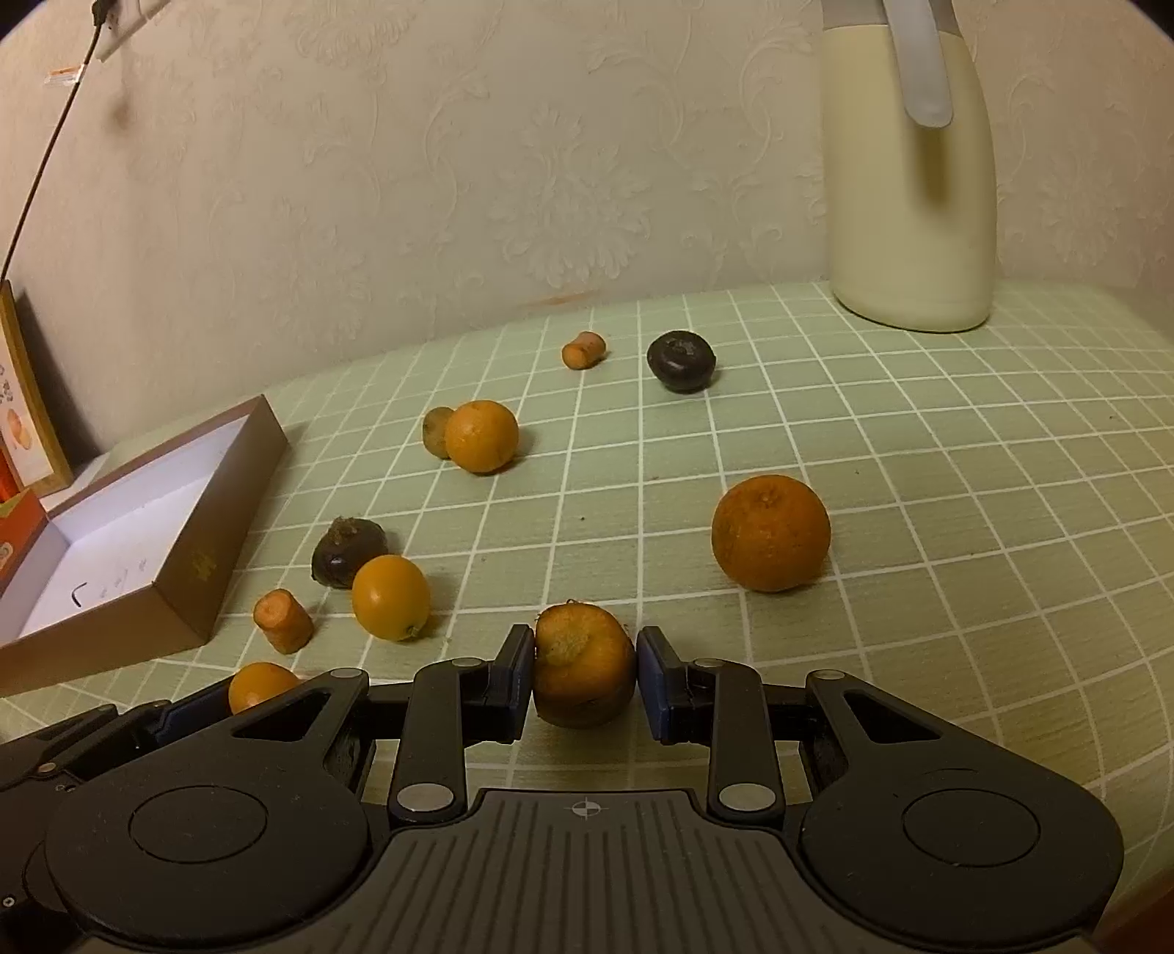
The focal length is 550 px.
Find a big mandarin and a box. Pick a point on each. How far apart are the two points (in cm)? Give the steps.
Big mandarin: at (772, 528), depth ≈ 17.4 cm
Box: at (124, 574), depth ≈ 30.3 cm
Difference across the image ≈ 41.2 cm
Depth difference = 30.3 - 17.4 = 12.9 cm
Total distance = √(difference across the image² + depth difference²) = √(41.2² + 12.9²) = 43.2 cm
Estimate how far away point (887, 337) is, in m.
0.319
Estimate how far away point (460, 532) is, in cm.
25.9
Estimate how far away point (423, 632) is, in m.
0.214
